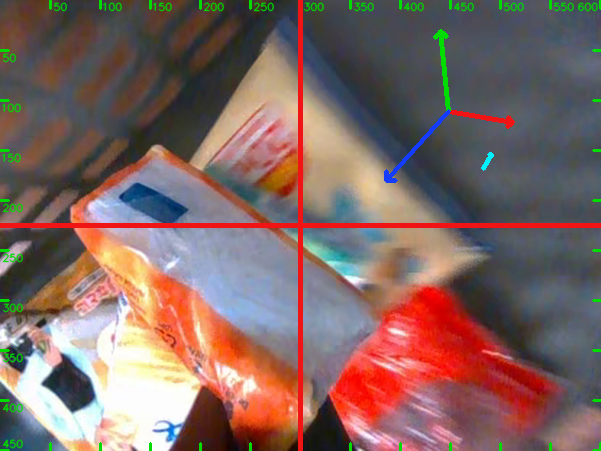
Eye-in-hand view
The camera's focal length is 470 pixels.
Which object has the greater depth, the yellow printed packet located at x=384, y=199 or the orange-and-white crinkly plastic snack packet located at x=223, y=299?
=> the yellow printed packet
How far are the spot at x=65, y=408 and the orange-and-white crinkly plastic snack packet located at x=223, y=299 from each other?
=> ~17.8 centimetres
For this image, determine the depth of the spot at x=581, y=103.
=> ~21.8 centimetres
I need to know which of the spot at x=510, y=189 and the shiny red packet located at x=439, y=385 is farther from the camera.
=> the spot at x=510, y=189
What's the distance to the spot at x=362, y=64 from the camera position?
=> ~22.2 centimetres
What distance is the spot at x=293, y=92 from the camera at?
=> ~19.6 centimetres
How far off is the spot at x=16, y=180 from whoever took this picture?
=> ~17.3 centimetres
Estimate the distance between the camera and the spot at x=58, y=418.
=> ~21.2 centimetres
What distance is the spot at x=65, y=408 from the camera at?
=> ~21.0 centimetres
